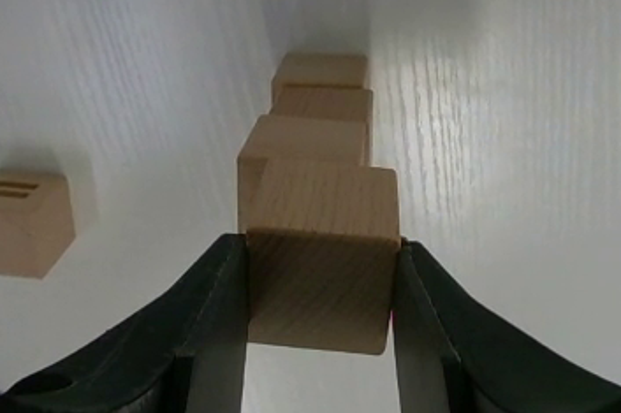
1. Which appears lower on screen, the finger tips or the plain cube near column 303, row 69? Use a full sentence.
The finger tips are lower in the photo.
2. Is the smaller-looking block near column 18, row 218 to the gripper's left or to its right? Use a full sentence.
For alignment with the smaller-looking block near column 18, row 218, the direction of travel is left.
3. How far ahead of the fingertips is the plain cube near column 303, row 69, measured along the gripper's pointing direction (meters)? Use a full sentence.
Counting only the direction the gripper points, the plain cube near column 303, row 69 is ahead of the jaw tips by 0.091 m.
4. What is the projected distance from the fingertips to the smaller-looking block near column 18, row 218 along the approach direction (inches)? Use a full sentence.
Counting only the direction the gripper points, the smaller-looking block near column 18, row 218 is ahead of the jaw tips by 2.7 in.
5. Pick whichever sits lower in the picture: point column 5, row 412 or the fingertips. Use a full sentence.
Point column 5, row 412 is lower in the picture.
